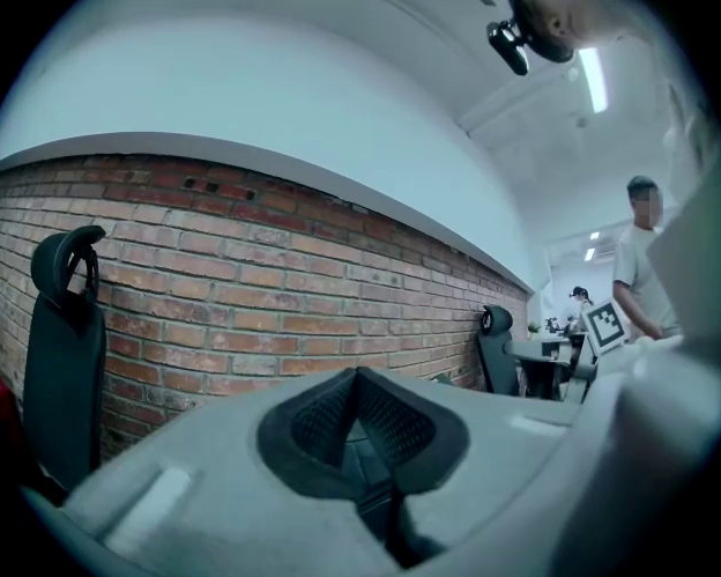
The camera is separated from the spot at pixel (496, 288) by 120.3 cm.
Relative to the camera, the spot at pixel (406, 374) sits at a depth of 62.6 cm.
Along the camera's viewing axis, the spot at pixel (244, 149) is 30.8 cm out.
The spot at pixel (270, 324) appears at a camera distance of 41.9 cm.
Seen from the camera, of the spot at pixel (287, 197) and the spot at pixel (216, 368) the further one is the spot at pixel (287, 197).
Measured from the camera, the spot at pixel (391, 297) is 62.8 cm away.
